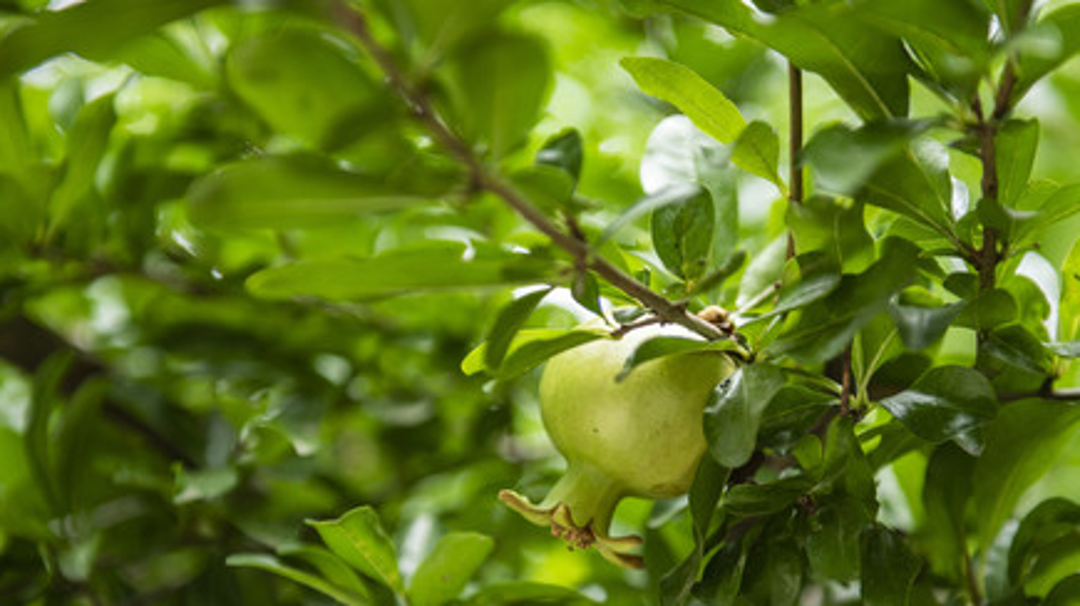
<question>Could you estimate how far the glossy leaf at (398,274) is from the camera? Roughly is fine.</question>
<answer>It's 478 millimetres away.</answer>
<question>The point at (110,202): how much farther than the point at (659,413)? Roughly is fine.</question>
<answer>The point at (110,202) is 203 millimetres farther back.</answer>
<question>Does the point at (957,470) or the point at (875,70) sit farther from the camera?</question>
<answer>the point at (957,470)</answer>
